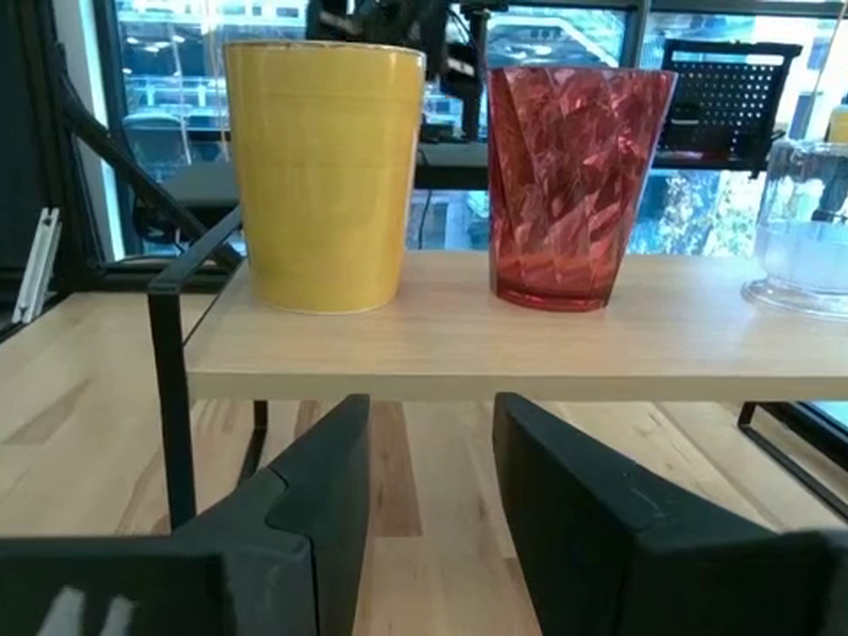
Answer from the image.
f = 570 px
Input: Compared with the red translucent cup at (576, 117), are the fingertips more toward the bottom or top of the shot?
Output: bottom
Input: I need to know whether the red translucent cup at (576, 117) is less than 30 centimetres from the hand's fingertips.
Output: yep
